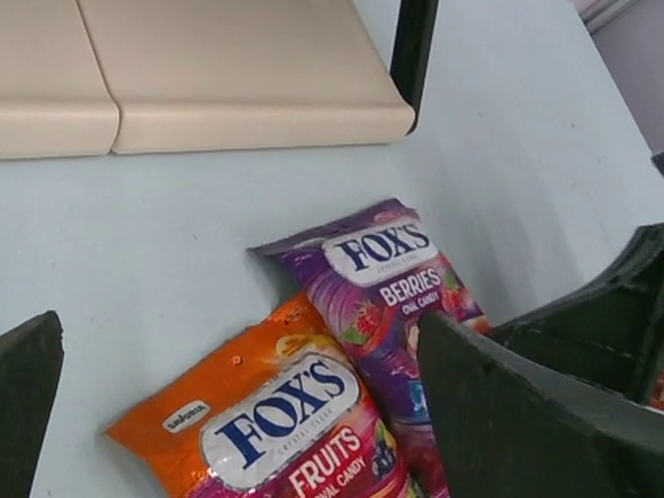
Is it the bottom tier near (50,16) or the red-orange bag near (285,470) that is closer to the gripper's fingertips?
[A] the red-orange bag
[B] the bottom tier
A

In this image, should the gripper shift left or right to narrow the gap between itself and the purple-pink bag near (395,282)?
[A] right
[B] left
A

Does a forward move of 5.6cm take the gripper's fingertips past the purple-pink bag near (395,282)?
[A] Yes
[B] No
B

The purple-pink bag near (395,282) is the goal: which vertical direction on screen gets the bottom tier near (50,16) there?
[A] up
[B] down
B

